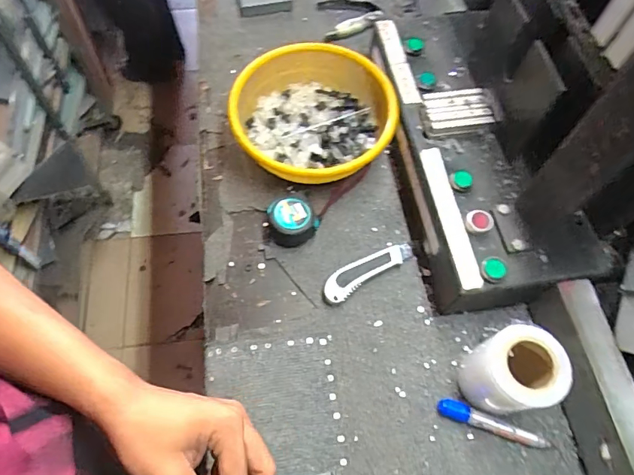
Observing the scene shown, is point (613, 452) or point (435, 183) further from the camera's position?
point (435, 183)

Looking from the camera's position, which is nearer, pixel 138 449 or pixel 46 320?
pixel 138 449

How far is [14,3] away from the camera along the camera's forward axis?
1087 millimetres

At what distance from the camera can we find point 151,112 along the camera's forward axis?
1.975m

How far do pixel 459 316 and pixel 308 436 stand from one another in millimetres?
238

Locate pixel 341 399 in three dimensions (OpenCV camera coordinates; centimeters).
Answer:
(2.8, 19.0, 52.7)

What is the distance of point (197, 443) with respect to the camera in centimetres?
32.9

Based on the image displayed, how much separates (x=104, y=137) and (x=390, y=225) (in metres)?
1.446

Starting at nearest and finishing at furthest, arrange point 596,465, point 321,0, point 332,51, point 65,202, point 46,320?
point 46,320 < point 596,465 < point 332,51 < point 321,0 < point 65,202

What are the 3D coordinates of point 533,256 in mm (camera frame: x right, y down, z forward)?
(247, 22, 524)

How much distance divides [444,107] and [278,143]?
23.2 cm

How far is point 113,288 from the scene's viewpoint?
60.49 inches

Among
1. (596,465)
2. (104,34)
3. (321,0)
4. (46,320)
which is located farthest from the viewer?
(104,34)

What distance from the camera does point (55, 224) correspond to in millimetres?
1344

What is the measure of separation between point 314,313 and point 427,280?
0.510ft

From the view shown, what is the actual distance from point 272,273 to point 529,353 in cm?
31.1

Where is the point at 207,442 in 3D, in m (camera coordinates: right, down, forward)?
(-0.082, 0.154, 0.332)

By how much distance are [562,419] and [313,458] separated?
11.57 inches

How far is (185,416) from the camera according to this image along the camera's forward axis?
0.333 m

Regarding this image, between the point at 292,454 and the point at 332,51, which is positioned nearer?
the point at 292,454

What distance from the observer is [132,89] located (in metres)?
1.894

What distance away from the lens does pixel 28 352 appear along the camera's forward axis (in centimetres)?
33.4

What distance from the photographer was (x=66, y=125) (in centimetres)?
130.5
